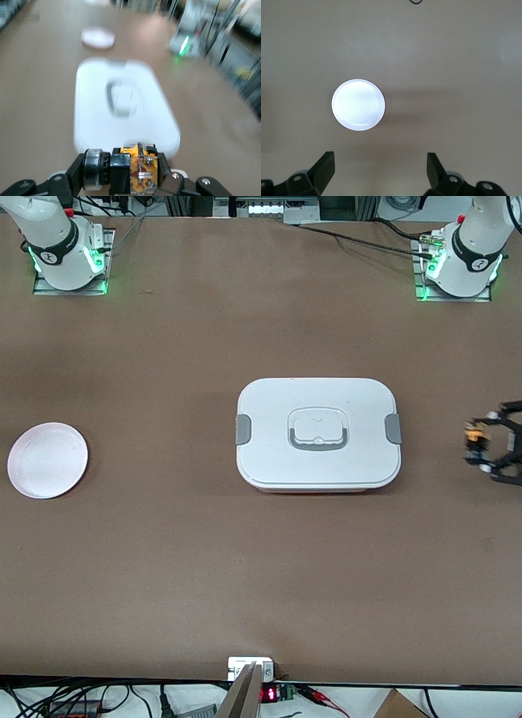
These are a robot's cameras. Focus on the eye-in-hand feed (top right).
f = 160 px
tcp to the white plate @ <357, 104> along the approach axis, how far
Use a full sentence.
Along the gripper's pointing direction, the white plate @ <357, 104> lies ahead of the fingertips by 40 centimeters.
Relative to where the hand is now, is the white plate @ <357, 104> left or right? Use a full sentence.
In the photo, the white plate @ <357, 104> is found to the left of the gripper.
